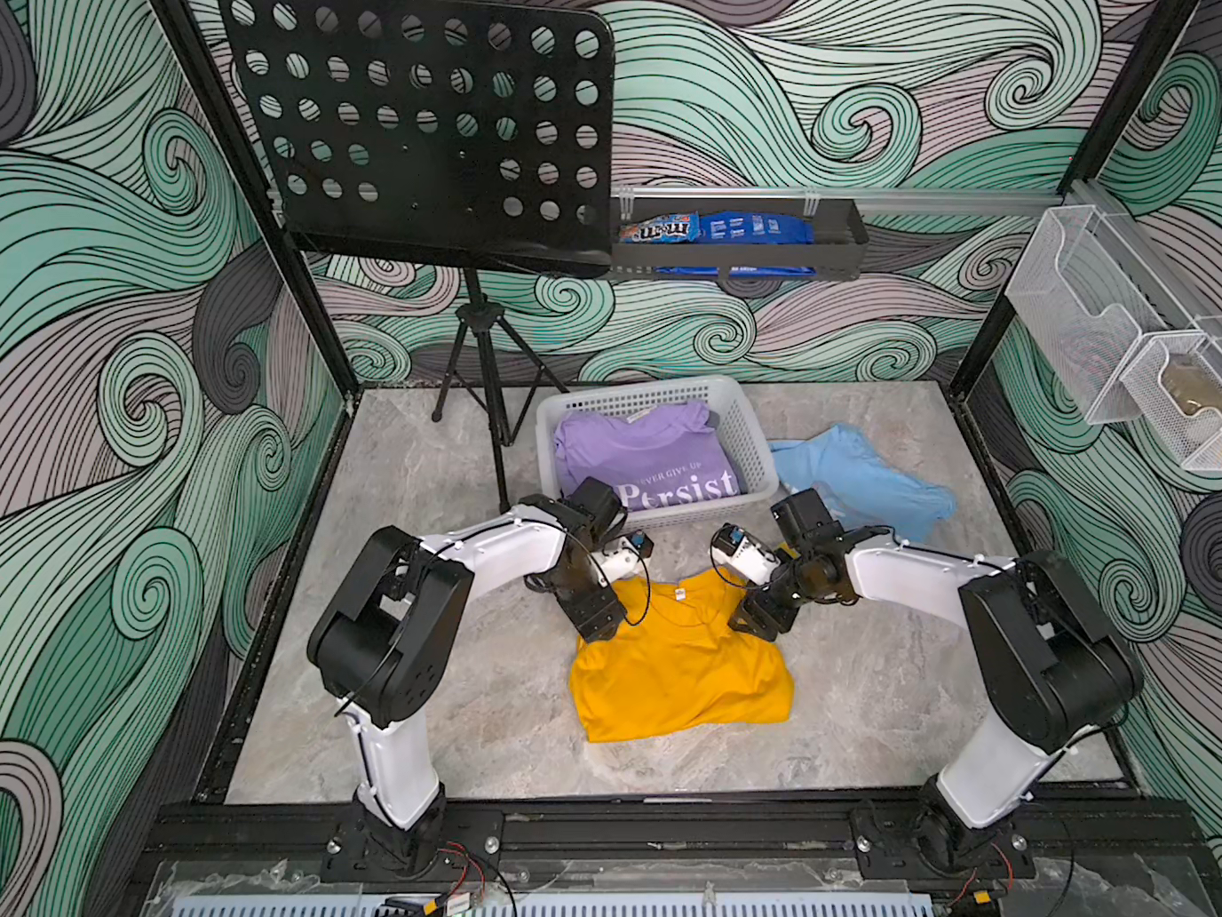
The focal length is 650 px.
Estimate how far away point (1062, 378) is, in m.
0.88
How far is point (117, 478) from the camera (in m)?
0.71
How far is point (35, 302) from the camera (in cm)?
61.3
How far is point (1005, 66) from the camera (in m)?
0.85
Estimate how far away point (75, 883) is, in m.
0.65
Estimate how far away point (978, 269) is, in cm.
109.4
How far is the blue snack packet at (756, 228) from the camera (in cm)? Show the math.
Physical size ≈ 16.9 cm
Endpoints: (700, 227), (813, 230)
Size in pixels = √((813 - 700)² + (230 - 227)²) = 113 px
Depth = focal length × physical size / size in pixels = 650 × 16.9 / 113 = 97.2 cm
